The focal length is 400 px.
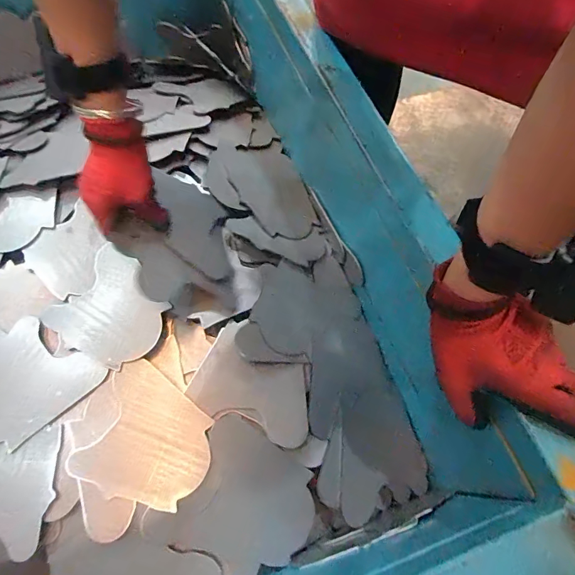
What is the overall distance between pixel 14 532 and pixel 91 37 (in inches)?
17.71

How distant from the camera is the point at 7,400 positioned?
429 mm

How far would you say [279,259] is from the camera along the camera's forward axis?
53.1cm

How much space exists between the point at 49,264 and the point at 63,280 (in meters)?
0.029

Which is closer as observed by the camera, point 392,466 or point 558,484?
point 558,484

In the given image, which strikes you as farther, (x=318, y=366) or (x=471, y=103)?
(x=471, y=103)

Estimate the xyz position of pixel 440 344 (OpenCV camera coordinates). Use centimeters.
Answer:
(11.9, 4.5, 31.5)

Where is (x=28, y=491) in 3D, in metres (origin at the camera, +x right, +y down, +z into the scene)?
(-0.254, 0.200, 0.397)

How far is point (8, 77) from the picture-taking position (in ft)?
2.266

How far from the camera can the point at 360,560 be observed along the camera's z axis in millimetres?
404

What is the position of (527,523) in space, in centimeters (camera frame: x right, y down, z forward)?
(16.0, 15.8, 27.0)

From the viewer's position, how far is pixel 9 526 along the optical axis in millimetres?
384

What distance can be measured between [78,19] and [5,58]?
506mm

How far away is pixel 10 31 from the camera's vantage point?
26.14 inches

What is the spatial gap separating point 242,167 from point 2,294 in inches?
14.14

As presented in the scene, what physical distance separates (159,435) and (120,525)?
87 millimetres

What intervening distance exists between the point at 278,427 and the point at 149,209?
28.1cm

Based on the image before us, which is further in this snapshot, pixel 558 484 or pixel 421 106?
pixel 421 106

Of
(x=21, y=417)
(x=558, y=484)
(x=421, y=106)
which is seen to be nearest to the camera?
(x=558, y=484)

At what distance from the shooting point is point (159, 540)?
15.96 inches

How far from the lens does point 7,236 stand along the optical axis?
51.0cm

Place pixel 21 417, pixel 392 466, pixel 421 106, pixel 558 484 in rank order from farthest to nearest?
1. pixel 421 106
2. pixel 392 466
3. pixel 21 417
4. pixel 558 484

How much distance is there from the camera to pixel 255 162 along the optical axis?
2.116ft
